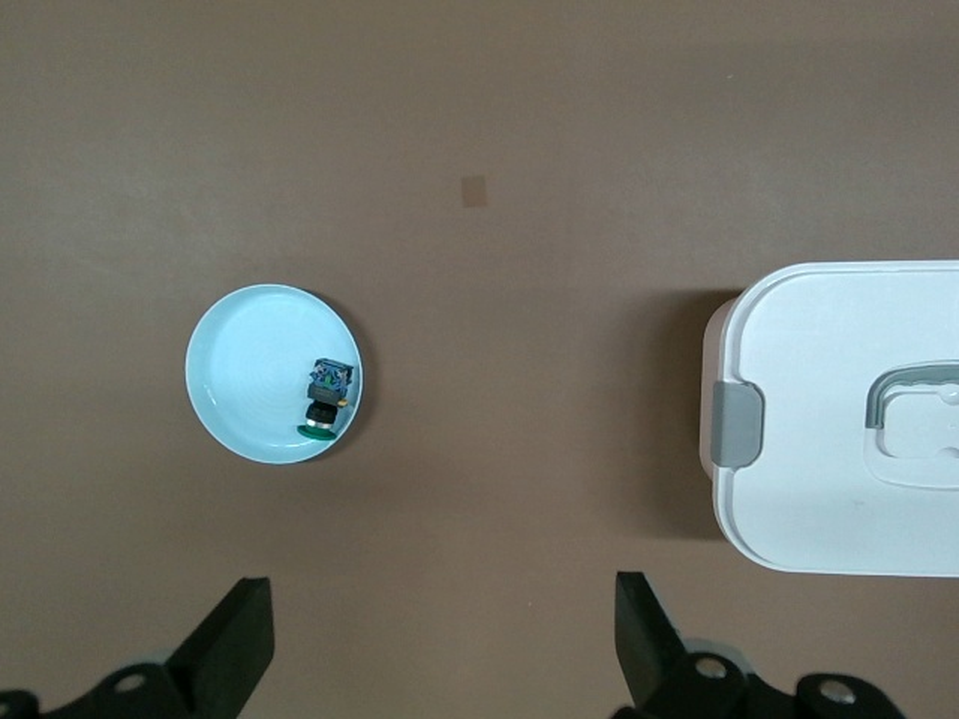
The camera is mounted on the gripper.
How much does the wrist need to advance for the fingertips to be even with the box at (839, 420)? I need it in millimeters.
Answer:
263
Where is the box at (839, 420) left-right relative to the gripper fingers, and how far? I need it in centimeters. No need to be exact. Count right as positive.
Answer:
27
